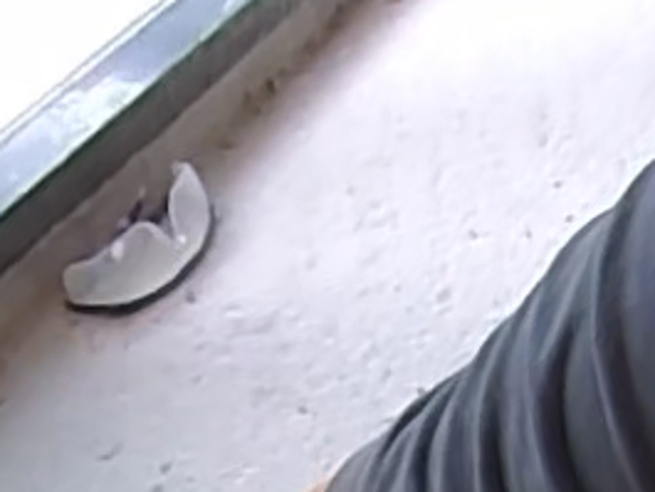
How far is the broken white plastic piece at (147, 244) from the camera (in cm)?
102.7
